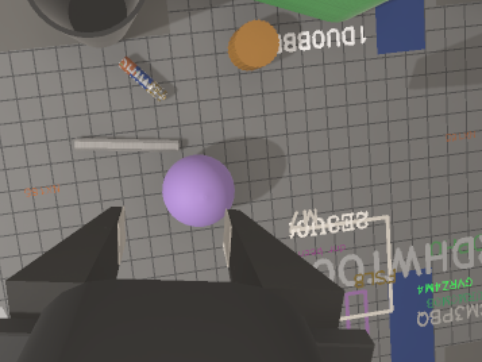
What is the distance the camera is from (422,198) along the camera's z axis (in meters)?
0.401

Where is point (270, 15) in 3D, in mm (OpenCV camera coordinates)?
(22, -137, 338)

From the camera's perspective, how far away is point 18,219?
303mm

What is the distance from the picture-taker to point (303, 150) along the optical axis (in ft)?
1.192

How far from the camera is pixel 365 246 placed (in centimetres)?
39.3

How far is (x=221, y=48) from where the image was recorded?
331mm

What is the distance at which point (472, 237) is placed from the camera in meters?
0.421

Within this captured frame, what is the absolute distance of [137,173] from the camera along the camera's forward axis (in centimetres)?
32.6

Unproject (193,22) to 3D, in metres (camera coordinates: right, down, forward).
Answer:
(-0.040, -0.130, 0.321)

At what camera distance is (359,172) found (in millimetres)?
381

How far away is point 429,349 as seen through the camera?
42.8 centimetres
